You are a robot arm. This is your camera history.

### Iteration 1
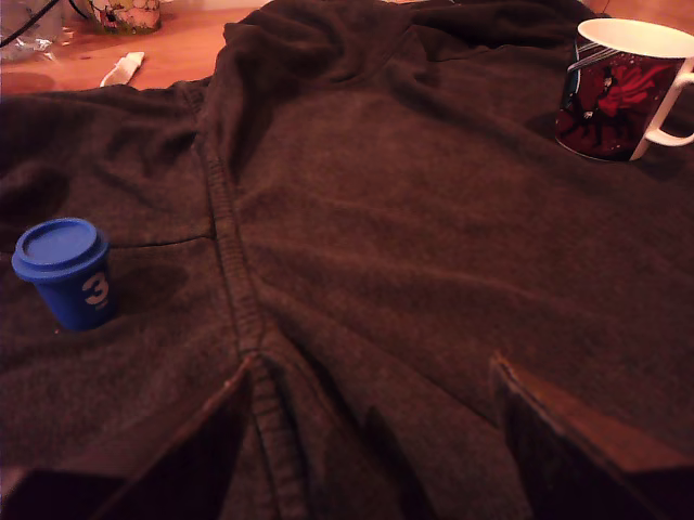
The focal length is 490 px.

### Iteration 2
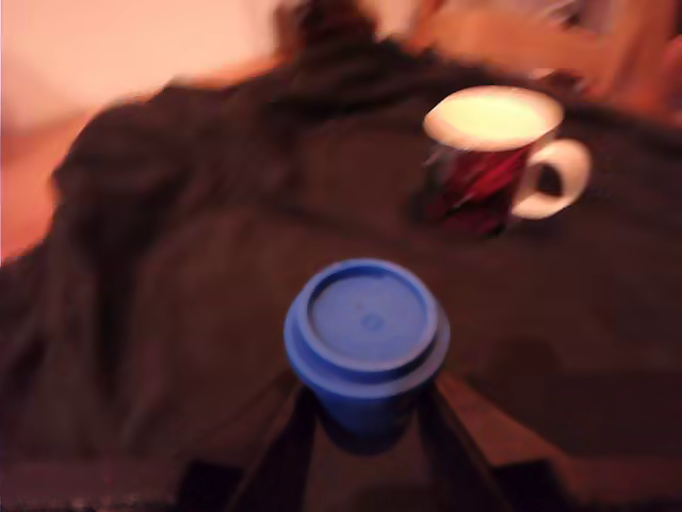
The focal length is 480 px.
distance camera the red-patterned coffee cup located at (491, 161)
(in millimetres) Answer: 319 millimeters
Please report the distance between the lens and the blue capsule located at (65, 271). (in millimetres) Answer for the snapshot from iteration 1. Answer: 196 millimeters
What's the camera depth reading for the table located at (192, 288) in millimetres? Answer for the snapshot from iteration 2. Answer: 320 millimeters
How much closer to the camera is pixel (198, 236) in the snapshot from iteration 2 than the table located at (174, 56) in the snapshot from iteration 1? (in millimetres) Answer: 121 millimeters
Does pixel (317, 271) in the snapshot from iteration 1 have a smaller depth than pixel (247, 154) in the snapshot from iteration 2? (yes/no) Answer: yes
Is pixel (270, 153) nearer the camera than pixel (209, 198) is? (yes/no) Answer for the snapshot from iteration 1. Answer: no
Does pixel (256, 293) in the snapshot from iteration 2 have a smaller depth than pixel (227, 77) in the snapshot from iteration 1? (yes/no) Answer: yes
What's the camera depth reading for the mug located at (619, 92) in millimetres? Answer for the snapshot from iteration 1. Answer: 333 millimeters
